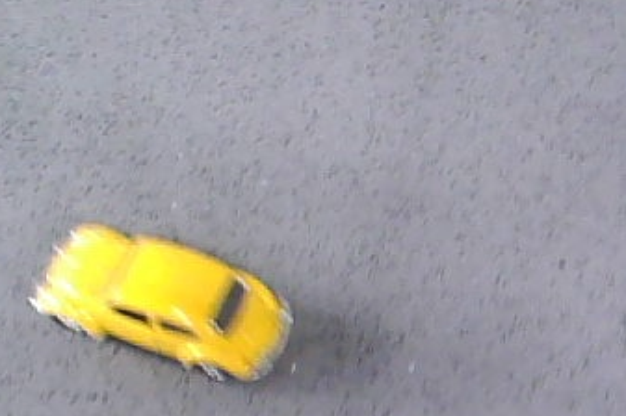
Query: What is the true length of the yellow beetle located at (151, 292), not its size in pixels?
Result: About 9.9 centimeters
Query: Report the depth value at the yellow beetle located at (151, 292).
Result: About 33.6 centimeters
